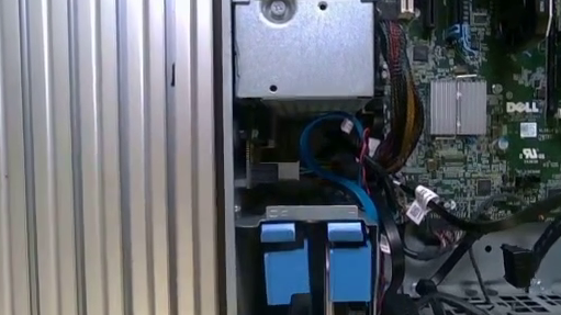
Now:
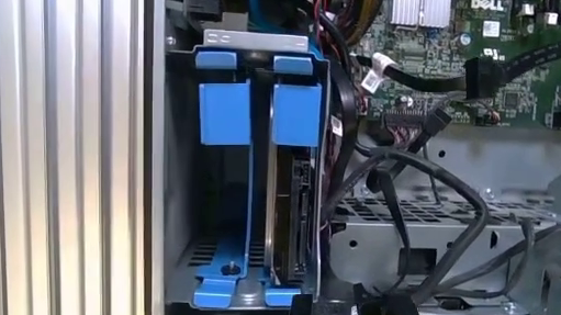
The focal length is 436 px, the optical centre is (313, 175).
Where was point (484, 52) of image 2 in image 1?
[523, 152]
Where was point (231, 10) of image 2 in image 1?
[283, 155]
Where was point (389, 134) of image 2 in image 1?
[434, 236]
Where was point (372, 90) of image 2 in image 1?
[417, 221]
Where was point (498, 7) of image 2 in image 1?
[534, 108]
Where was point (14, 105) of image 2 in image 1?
[94, 228]
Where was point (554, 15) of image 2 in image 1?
out of view
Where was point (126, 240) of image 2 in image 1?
out of view
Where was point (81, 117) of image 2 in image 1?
[151, 235]
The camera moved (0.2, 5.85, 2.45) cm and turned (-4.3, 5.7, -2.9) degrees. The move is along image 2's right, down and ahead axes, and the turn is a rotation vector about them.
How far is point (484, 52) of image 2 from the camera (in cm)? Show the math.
Same point in image 1: (523, 152)
Lens distortion: small
Without the rotation = (523, 152) rotated by (4.3, -5.7, 2.9) degrees = (475, 130)
Shift in y = 130 - 52 = 78 px
Pixels from centre = 130 - 175 = -45 px
Depth = (focal length × move down - pixels from centre × move ahead) / shift = (436 × 5.85 - (-45) × 2.45) / 78 = (2550.6 - (-110.25)) / 78 = 2660.85 / 78 = 34.1 cm
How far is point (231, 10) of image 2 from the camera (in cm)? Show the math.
Same point in image 1: (283, 155)
Lens distortion: small
Without the rotation = (283, 155) rotated by (4.3, -5.7, 2.9) degrees = (241, 119)
Shift in y = 119 - 10 = 109 px
Pixels from centre = 119 - 175 = -56 px
Depth = (focal length × move down - pixels from centre × move ahead) / shift = (436 × 5.85 - (-56) × 2.45) / 109 = (2550.6 - (-137.2)) / 109 = 2687.8 / 109 = 24.7 cm
